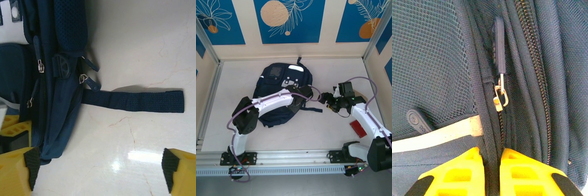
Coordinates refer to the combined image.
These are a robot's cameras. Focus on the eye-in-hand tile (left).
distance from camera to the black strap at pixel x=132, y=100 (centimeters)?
It's about 20.7 cm away.

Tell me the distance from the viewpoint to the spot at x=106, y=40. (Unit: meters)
0.222 m from the camera.

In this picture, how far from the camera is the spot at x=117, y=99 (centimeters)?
Its depth is about 22.2 cm.

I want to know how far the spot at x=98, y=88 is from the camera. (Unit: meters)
Around 0.239 m.

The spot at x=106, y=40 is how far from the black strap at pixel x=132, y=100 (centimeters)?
Roughly 9.0 cm.

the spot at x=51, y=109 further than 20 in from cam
No

